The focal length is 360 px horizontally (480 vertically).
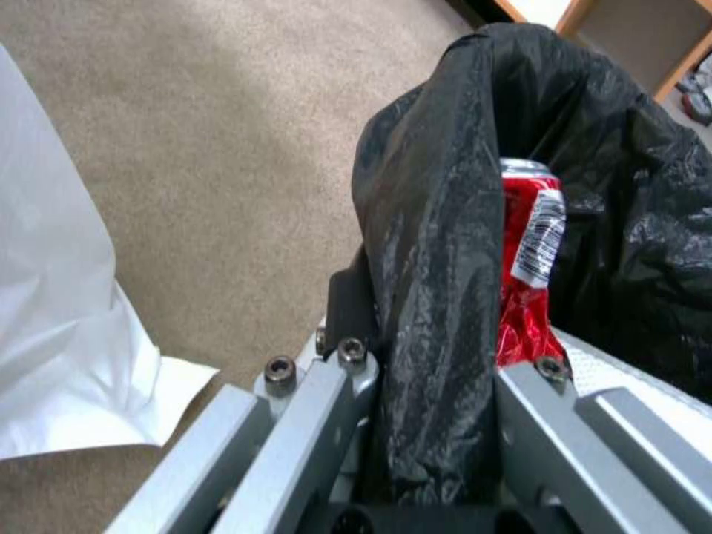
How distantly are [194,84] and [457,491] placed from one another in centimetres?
68.2

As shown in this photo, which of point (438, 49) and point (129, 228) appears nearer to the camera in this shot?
point (129, 228)

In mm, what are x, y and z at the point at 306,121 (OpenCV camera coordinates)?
(-93, -211, 696)

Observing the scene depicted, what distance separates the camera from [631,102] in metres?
0.161

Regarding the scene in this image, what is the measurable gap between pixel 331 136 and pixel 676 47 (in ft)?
3.230

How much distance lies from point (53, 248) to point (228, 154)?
320 mm

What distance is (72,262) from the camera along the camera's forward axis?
1.028ft

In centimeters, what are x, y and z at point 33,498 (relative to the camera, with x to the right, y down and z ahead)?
(-27.8, 14.9, 31.1)

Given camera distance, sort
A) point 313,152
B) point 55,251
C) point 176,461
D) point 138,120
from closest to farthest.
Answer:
point 176,461 → point 55,251 → point 138,120 → point 313,152

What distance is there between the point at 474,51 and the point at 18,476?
430 millimetres

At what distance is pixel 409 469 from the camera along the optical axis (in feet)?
0.246

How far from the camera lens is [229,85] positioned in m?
0.656

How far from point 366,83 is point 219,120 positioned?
37.3cm

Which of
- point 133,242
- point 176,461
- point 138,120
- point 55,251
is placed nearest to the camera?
point 176,461

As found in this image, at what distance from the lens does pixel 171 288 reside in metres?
0.445

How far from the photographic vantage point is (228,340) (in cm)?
44.3

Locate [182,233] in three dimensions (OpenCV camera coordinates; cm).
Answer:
(-23.2, -3.4, 48.4)

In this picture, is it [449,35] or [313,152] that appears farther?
[449,35]

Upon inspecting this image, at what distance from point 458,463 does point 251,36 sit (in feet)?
2.687

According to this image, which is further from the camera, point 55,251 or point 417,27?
point 417,27

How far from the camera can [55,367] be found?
28.4 centimetres

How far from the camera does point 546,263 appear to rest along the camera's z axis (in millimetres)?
134

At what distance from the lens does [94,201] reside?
0.456m
